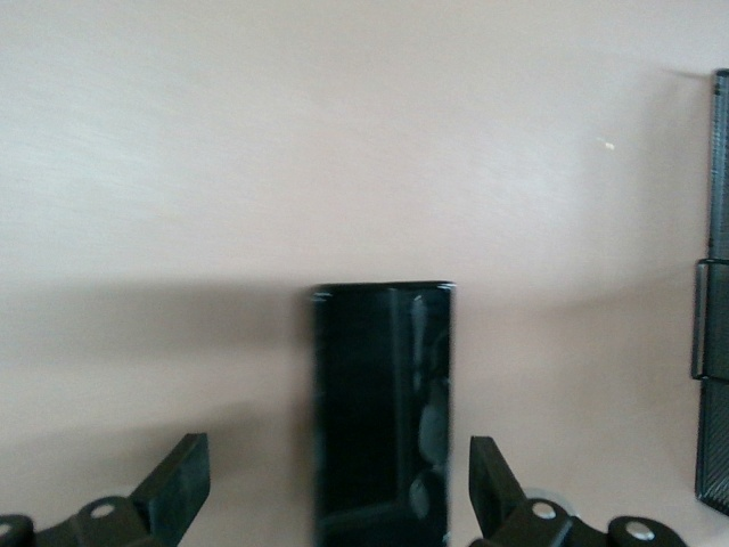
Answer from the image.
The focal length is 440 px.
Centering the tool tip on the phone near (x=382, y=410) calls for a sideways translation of 0.017 m to the right.
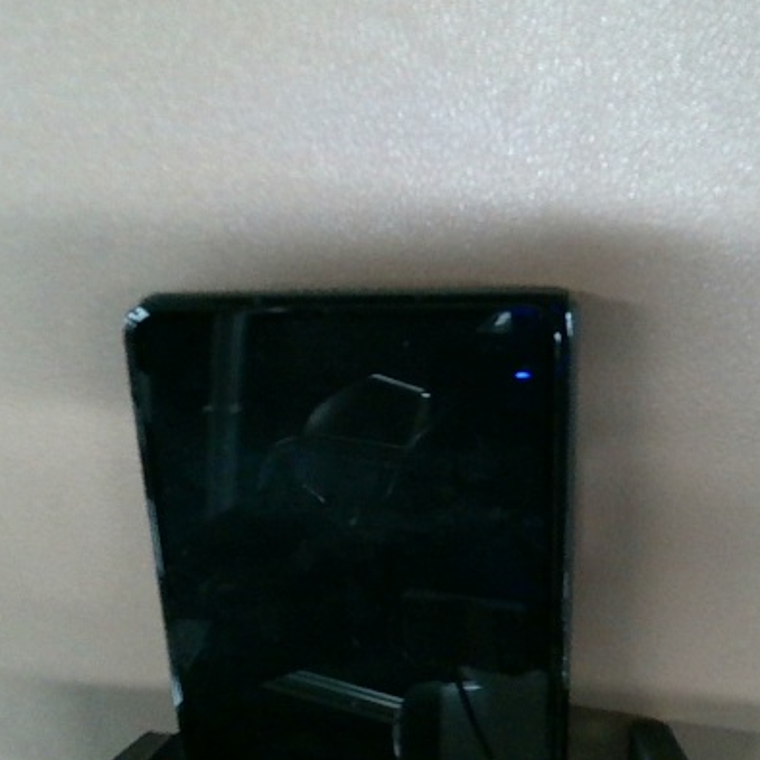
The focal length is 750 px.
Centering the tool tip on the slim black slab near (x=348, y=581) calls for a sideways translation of 0.007 m to the left.
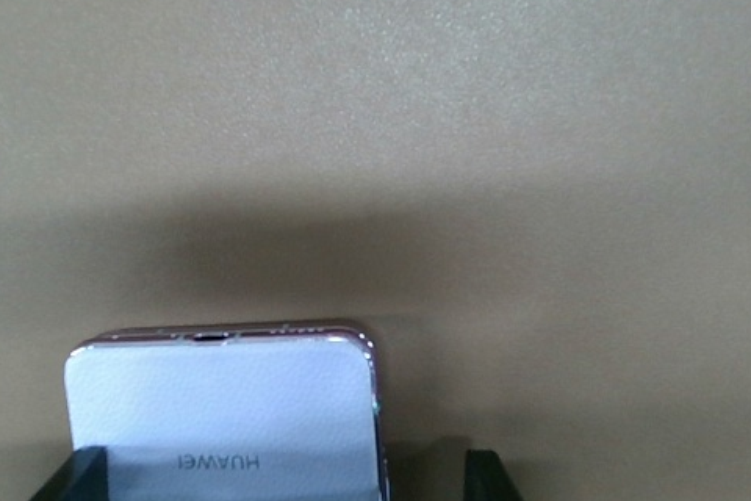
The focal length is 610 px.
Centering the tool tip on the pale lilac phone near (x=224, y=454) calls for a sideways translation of 0.013 m to the left.
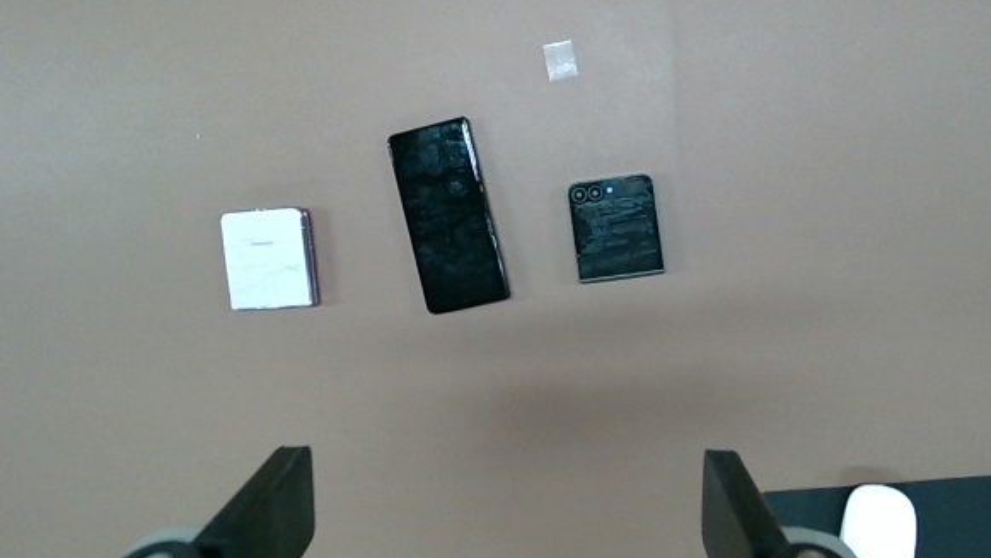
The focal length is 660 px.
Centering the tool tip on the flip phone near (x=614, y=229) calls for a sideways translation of 0.063 m to the right.
